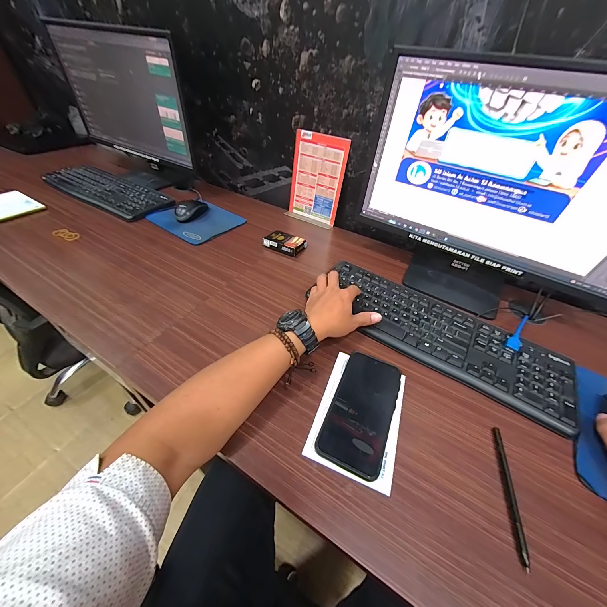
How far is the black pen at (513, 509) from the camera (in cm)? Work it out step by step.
Edge pixels: (494, 427), (527, 572)
Physical span parallel to the image plane ≈ 17.3 cm
Span in pixels = √((527 - 494)² + (572 - 427)²) = 149 px
Focal length ≈ 250 px
Depth = focal length × physical span / span in pixels = 250 × 17.3 / 149 = 29.0 cm
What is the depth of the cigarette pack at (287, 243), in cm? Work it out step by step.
Edge pixels: (265, 236), (304, 249)
Physical span parallel to the image plane ≈ 10.1 cm
Span in pixels = √((304 - 265)² + (249 - 236)²) = 41 px
Depth = focal length × physical span / span in pixels = 250 × 10.1 / 41 = 61.6 cm
